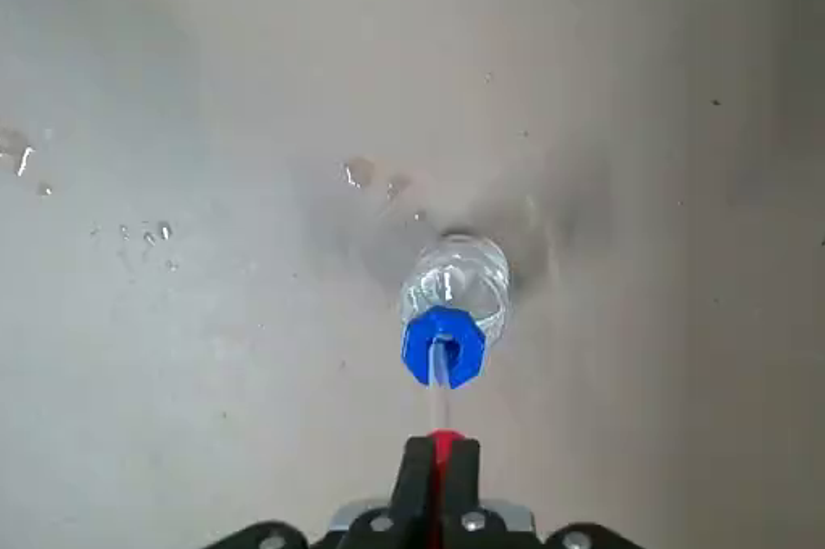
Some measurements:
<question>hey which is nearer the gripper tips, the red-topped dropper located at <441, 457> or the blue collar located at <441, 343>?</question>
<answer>The red-topped dropper</answer>
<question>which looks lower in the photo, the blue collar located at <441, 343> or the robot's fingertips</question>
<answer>The robot's fingertips</answer>
